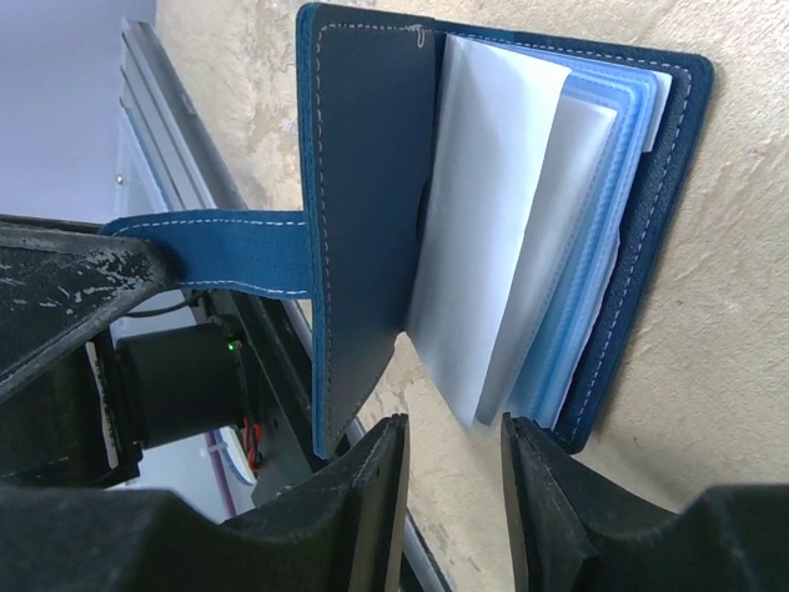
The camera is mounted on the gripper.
The card holder at (370, 53) is how far from the camera?
A: 17 mm
B: 113 mm
C: 32 mm
D: 60 mm
=> B
In which direction and by how much should the end effector translate sideways to align with the card holder at (370, 53)?
=> 17 mm to the left
